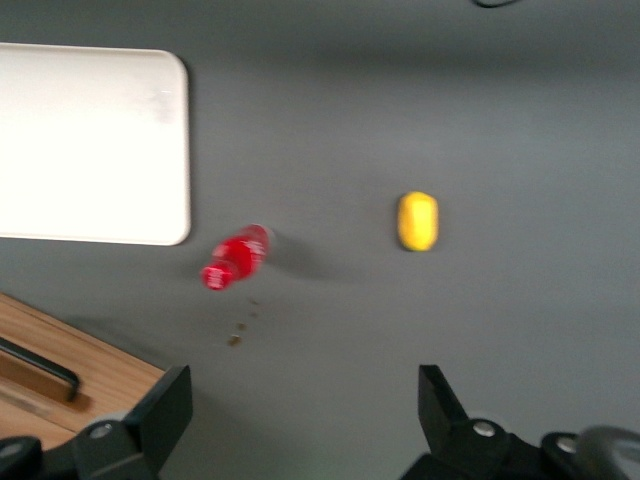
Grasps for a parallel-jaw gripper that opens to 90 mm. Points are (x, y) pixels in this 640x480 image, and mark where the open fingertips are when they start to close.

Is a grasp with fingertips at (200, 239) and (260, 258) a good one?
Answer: No

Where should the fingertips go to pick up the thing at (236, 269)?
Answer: [[212, 248], [246, 281]]

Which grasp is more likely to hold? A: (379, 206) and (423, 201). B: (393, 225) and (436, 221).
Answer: B

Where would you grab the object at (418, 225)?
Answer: [[393, 222], [437, 219]]

